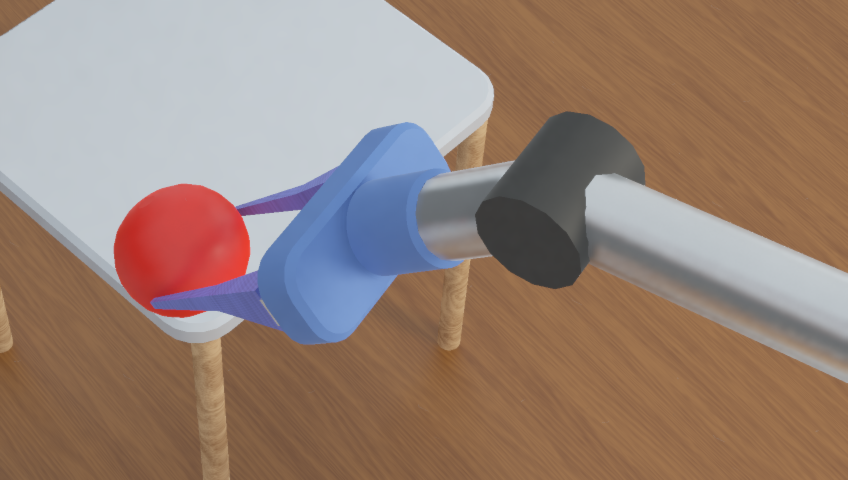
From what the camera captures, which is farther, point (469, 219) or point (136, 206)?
point (136, 206)

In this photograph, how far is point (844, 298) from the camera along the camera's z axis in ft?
2.391

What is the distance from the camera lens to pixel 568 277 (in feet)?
2.608

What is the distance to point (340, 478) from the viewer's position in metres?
2.133

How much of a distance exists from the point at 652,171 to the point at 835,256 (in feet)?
0.851

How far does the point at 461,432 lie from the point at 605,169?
1409mm

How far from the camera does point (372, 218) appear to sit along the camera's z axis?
861 millimetres

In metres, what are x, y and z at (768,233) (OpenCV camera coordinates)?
(0.442, -0.008, 2.377)

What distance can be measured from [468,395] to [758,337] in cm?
146.6

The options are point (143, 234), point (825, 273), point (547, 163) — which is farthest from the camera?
point (143, 234)

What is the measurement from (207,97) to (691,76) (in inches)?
35.08

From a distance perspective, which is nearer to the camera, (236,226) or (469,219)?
(469,219)

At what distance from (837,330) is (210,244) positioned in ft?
1.193

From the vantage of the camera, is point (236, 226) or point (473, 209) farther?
point (236, 226)

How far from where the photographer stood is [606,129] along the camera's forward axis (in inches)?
31.53

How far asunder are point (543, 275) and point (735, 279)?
0.094m

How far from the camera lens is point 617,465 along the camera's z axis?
216.3 centimetres

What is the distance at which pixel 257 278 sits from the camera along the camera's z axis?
2.919 ft

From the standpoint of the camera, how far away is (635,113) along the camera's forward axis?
2.485 m

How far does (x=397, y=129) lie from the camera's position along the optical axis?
91.1cm

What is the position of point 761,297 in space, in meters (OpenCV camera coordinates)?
(0.135, 0.023, 0.742)

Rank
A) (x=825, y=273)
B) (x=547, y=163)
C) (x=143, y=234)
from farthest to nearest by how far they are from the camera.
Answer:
(x=143, y=234) → (x=547, y=163) → (x=825, y=273)

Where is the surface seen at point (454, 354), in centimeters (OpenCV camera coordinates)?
(3.7, 13.9, 224.2)
